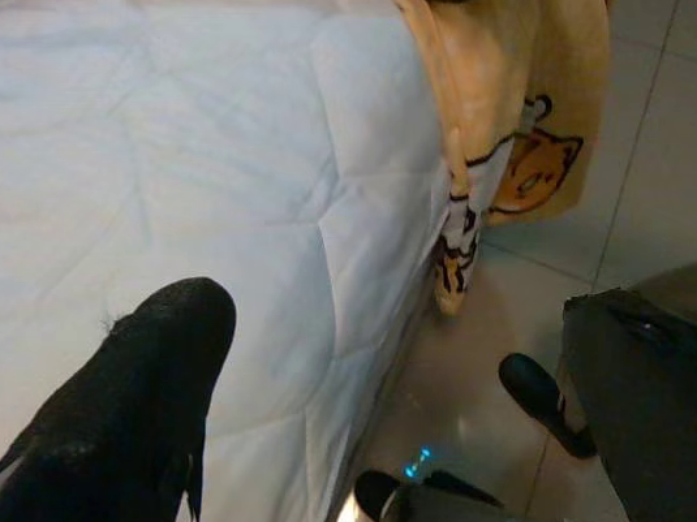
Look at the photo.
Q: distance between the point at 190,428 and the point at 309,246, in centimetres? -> approximately 23.2 cm
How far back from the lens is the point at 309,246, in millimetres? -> approximately 311 mm
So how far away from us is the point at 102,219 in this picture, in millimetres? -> approximately 294 mm
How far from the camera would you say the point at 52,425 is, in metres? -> approximately 0.060 m
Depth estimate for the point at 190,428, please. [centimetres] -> approximately 8.1 cm
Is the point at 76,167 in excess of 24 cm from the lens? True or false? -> true
